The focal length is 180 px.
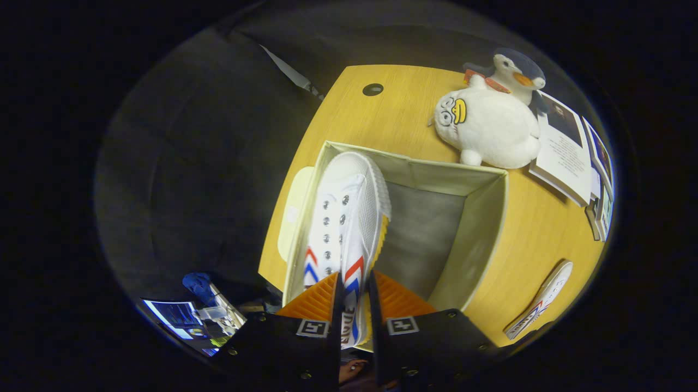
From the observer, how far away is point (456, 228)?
0.146m

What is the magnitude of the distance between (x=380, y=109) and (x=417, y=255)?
0.653ft

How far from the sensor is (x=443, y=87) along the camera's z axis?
16.3 cm

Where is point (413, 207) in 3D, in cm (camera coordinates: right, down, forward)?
(5.7, 0.5, 16.4)

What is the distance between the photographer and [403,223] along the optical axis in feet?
0.546

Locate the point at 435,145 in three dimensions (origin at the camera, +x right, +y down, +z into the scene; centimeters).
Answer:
(8.5, -6.9, 16.4)

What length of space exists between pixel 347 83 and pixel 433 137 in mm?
180

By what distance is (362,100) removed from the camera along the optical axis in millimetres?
207

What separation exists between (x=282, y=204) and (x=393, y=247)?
0.161 metres

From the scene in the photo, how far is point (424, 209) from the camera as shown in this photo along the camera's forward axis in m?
0.160

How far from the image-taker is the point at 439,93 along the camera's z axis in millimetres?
165

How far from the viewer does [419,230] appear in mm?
160

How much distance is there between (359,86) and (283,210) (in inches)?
9.34

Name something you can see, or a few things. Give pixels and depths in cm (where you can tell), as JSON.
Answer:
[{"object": "white shoe", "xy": [343, 228]}, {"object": "open storage box", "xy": [469, 239]}, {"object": "desk", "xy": [381, 117], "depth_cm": 19.3}]

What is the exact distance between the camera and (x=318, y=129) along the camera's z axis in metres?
0.230
